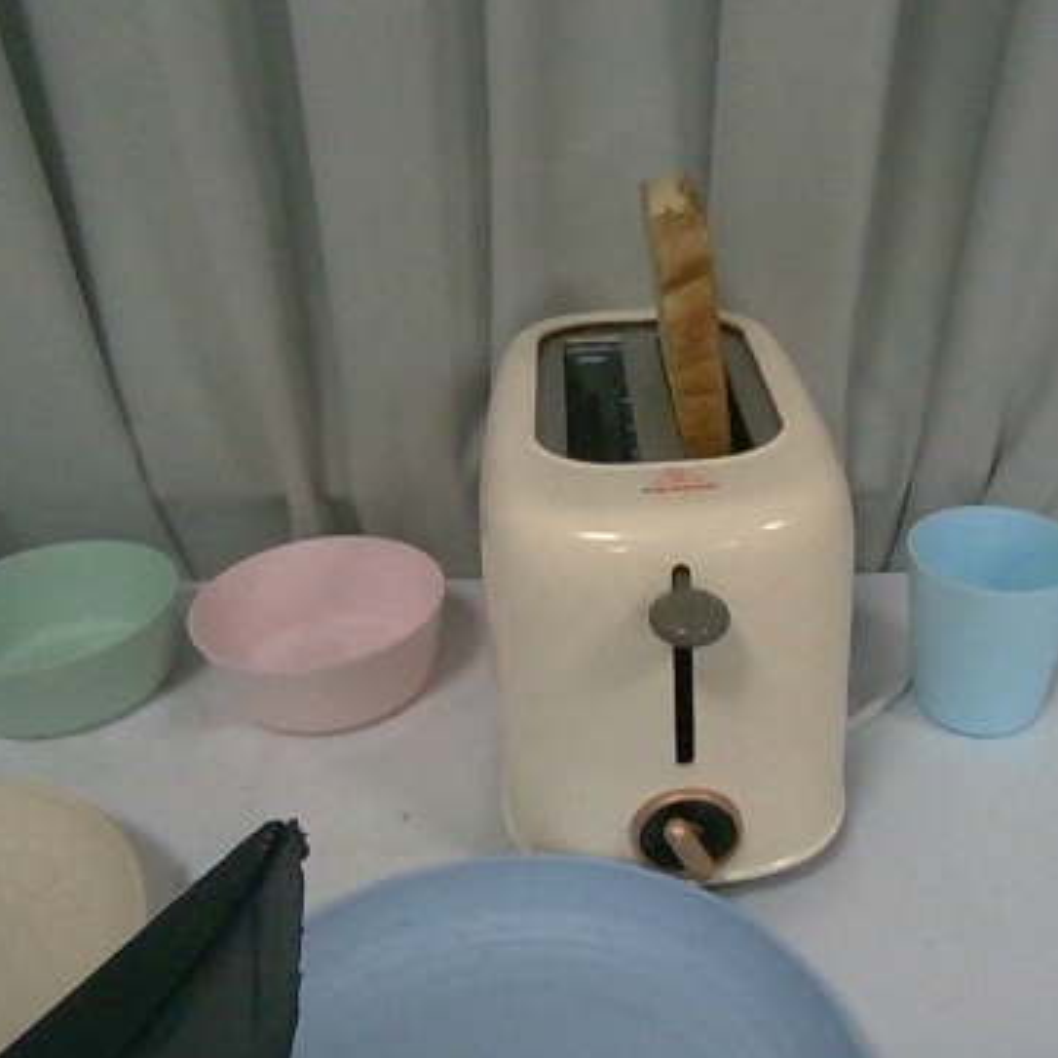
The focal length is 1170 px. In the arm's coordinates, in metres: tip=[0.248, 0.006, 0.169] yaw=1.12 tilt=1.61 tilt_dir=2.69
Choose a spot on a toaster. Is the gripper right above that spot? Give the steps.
Toaster: at (667, 583)
Spot straight below the gripper: below the image
Gap right in the image ≈ -0.003 m
Gap up in the image ≈ 0.240 m
Image right, in the arm's axes = (cos(yaw), sin(yaw)) = (cos(1.12), sin(1.12)) = (0.436, 0.900)
Image up, in the arm's axes = (-sin(yaw), cos(yaw)) = (-0.900, 0.436)
Move = gap right × image right + gap up × image up = -0.003 × (0.436, 0.900) + 0.240 × (-0.900, 0.436) = (-0.217, 0.102) m
Target = tip + move = (0.248, 0.006) + (-0.217, 0.102) = (0.031, 0.108) m
Distance to move = √((-0.217)² + 0.102²) = 0.240 m
Lined up (within 0.02 m)? 0.240 ≥ 0.02, so no
